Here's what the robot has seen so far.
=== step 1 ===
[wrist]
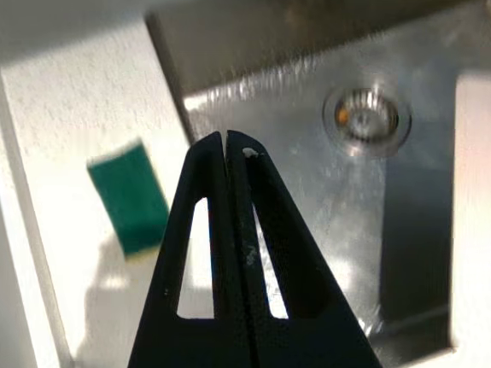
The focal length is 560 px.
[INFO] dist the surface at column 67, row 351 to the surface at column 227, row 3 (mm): 386
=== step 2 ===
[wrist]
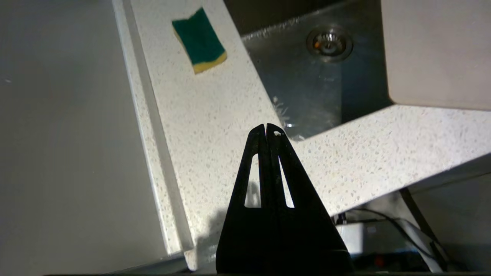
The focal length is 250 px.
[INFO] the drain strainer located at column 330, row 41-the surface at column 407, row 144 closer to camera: surface at column 407, row 144
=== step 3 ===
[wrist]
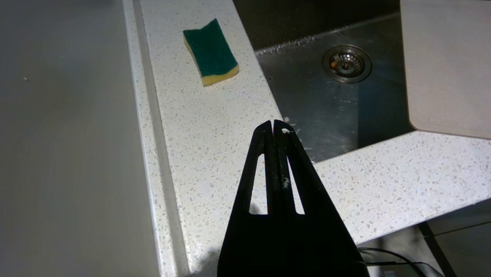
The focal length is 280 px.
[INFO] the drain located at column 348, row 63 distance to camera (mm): 666
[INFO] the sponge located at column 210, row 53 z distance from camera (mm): 392
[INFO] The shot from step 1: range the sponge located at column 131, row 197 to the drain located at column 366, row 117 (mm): 400
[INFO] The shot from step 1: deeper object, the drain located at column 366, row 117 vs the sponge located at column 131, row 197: drain
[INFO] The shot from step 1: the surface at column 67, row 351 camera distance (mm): 448
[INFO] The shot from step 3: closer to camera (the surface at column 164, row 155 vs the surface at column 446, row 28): surface at column 164, row 155
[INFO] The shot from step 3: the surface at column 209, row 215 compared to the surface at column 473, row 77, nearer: surface at column 209, row 215
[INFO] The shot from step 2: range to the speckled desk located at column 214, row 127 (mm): 345
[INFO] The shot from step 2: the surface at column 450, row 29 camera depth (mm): 368
